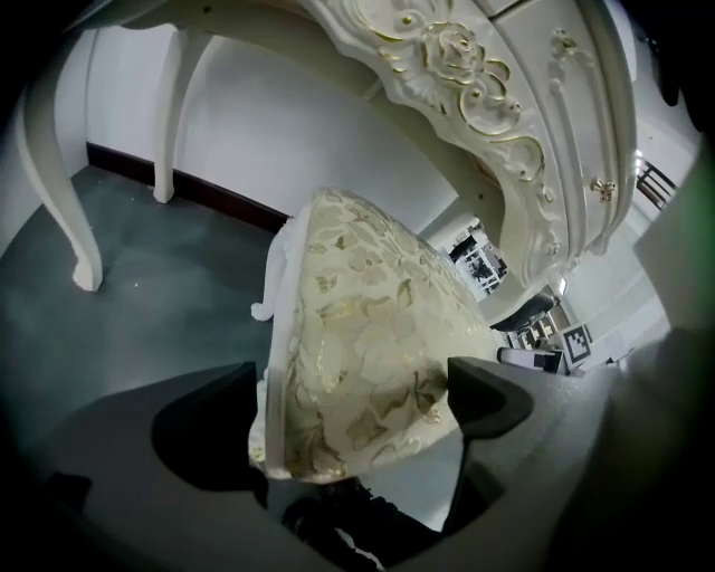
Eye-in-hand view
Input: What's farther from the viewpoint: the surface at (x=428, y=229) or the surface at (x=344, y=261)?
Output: the surface at (x=428, y=229)
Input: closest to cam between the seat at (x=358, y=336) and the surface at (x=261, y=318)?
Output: the seat at (x=358, y=336)
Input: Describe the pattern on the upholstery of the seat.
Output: It has a floral and leafy pattern in beige and gold tones on a cream background.
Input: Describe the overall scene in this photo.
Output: A wide-angle view from a gripper shows an upholstered seat between its two dark-tipped jaws, beside an ornate cream-coloured table or dresser with curved legs. The floor is grey-green, and the white wall behind has a dark skirting board. A cluttered part of the room is visible in the background on the right.
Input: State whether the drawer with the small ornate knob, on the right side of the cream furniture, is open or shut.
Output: It looks shut.
